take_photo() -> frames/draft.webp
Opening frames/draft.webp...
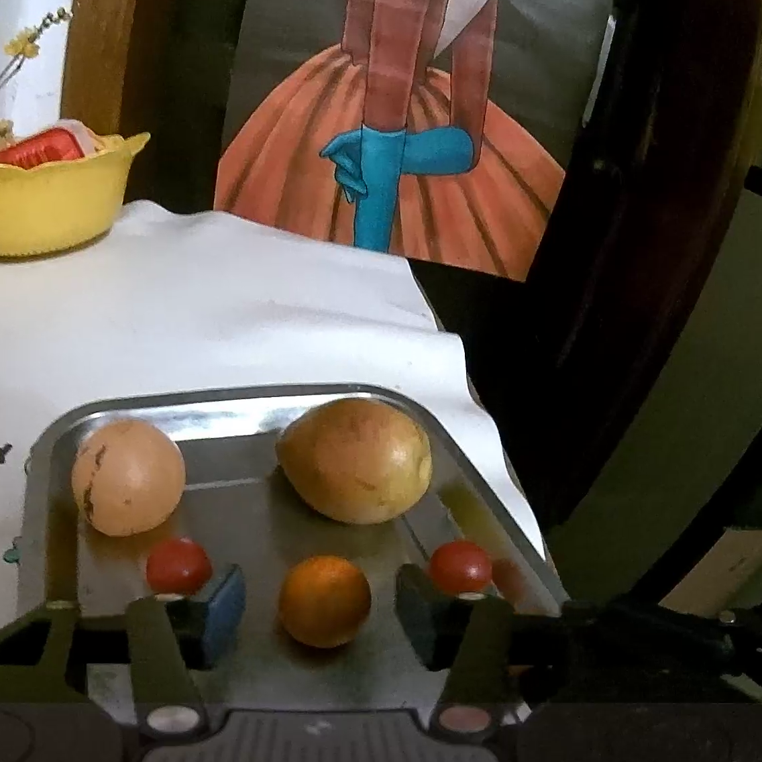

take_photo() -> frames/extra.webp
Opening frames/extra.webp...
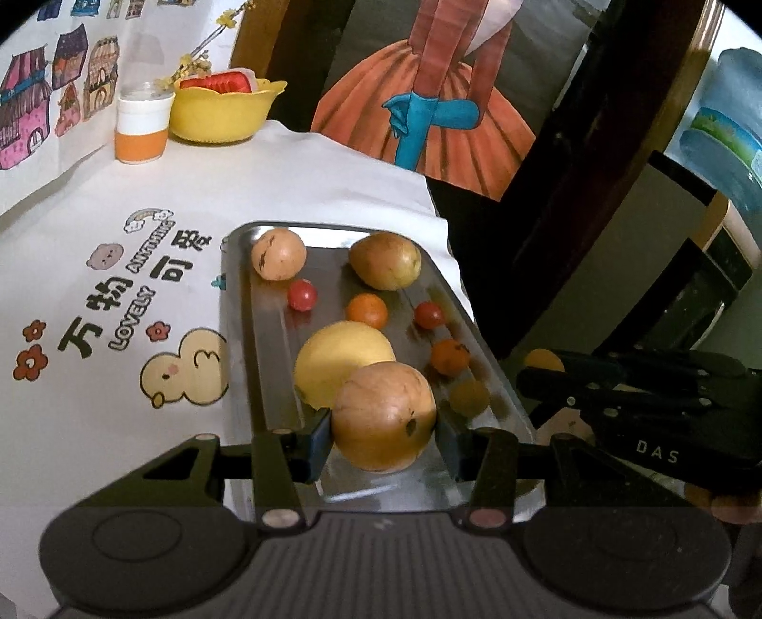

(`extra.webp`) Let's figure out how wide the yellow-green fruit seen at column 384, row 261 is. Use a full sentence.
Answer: Side to side, the width of the yellow-green fruit seen at column 384, row 261 is about 6.7 centimeters.
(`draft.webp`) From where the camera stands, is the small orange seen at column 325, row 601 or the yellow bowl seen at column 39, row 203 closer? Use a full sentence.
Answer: When the small orange seen at column 325, row 601 and the yellow bowl seen at column 39, row 203 are compared by distance to the camera, the closer is the small orange.
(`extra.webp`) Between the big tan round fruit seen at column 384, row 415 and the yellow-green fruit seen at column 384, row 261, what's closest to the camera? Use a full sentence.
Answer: Out of the big tan round fruit seen at column 384, row 415 and the yellow-green fruit seen at column 384, row 261, closest to the camera is the big tan round fruit.
